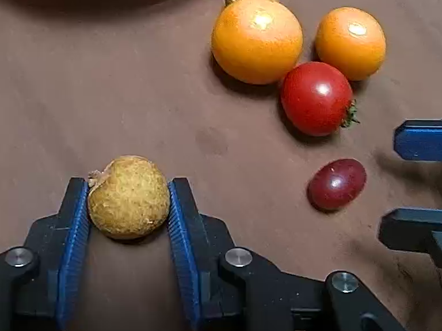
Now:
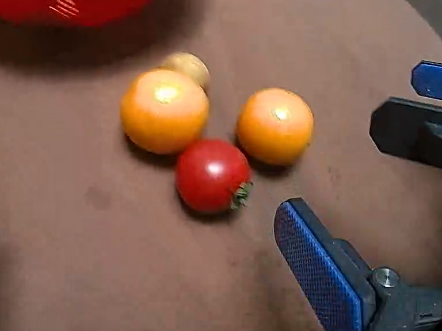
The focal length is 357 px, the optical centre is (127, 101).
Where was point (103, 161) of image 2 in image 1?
[200, 101]
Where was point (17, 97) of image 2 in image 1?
[77, 49]
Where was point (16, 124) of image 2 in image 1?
[89, 79]
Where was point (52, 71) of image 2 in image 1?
[106, 14]
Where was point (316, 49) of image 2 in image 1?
out of view
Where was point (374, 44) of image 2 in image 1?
out of view
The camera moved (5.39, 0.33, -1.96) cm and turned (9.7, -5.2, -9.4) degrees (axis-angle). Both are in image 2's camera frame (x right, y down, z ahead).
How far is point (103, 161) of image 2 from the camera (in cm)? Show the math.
Match in image 1: (200, 101)
Lens distortion: small
Corrected for the turn = (200, 101) rotated by (-9.7, 5.2, 9.4) degrees = (230, 178)
Parallax in x = 230 - 103 = 127 px
Pixels from centre = 230 - 127 = 103 px
Depth = (focal length * move right - pixels from centre * move ahead) / parallax = (357 * 5.39 - 103 * (-1.96)) / 127 = (1924.23 - (-201.88)) / 127 = 2126.11 / 127 = 16.7 cm
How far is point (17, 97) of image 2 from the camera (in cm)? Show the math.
Match in image 1: (77, 49)
Lens distortion: small
Corrected for the turn = (77, 49) rotated by (-9.7, 5.2, 9.4) degrees = (114, 105)
Parallax in x = 114 - 17 = 97 px
Pixels from centre = 114 - 127 = -13 px
Depth = (focal length * move right - pixels from centre * move ahead) / parallax = (357 * 5.39 - (-13) * (-1.96)) / 97 = (1924.23 - 25.48) / 97 = 1898.75 / 97 = 19.6 cm
